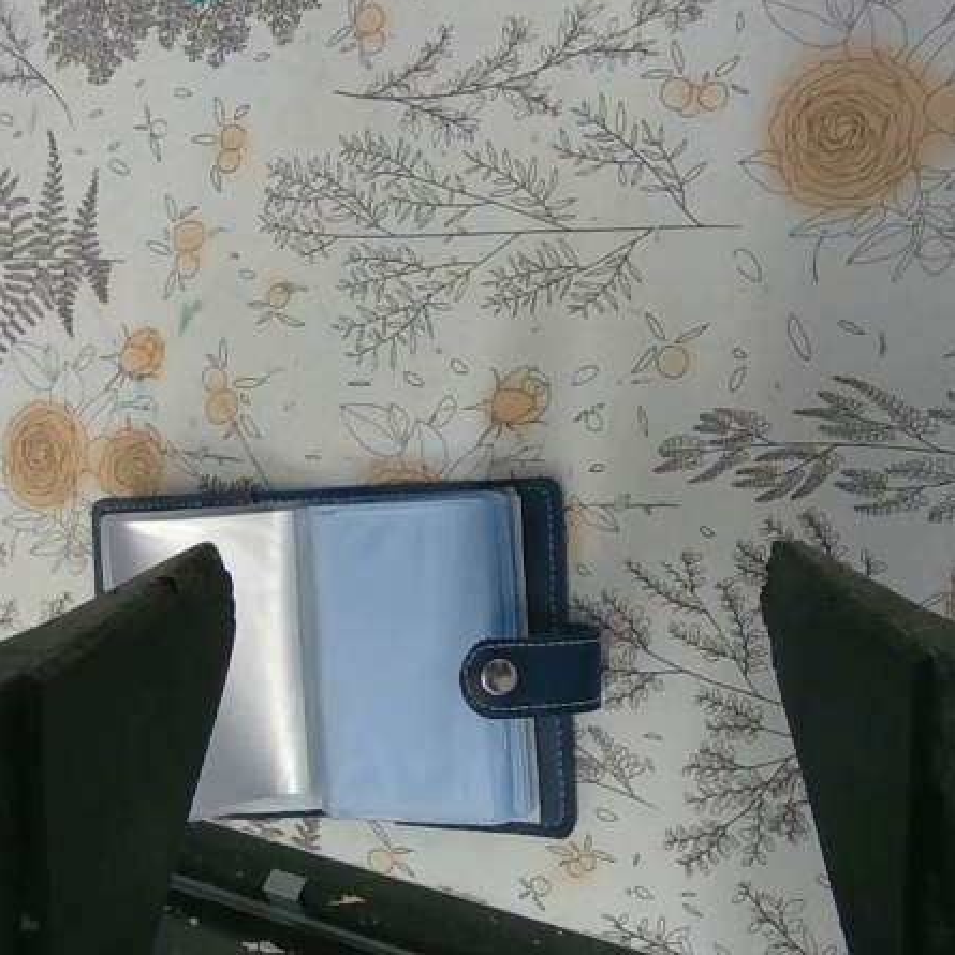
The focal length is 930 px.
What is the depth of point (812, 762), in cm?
12.7
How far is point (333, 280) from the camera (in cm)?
30.0
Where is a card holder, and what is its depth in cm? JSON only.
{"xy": [438, 739], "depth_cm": 27.1}
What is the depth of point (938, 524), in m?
0.240
